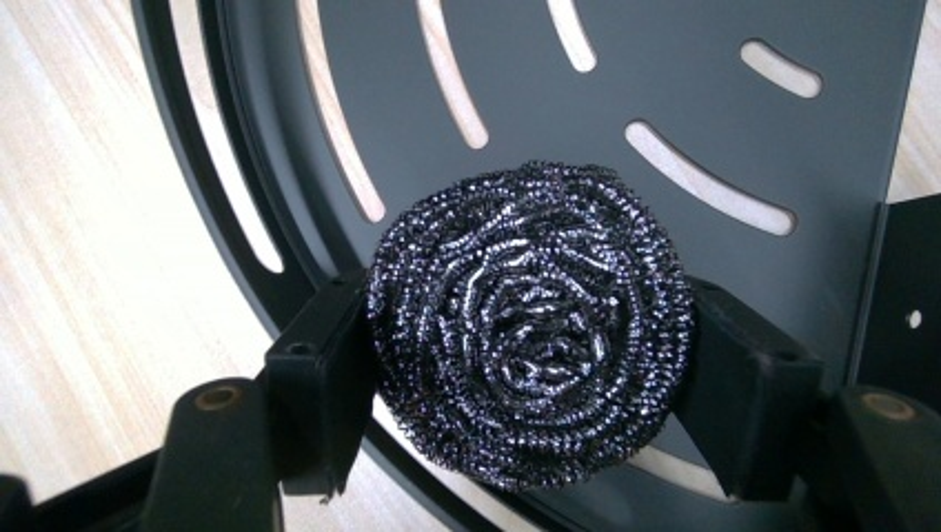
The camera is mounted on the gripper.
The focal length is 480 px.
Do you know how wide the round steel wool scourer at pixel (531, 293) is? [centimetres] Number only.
4.6
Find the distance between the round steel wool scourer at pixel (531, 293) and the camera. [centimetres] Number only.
6.5
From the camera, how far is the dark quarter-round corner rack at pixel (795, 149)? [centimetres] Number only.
14.1
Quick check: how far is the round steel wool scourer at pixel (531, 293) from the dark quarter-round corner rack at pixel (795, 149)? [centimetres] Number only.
12.2
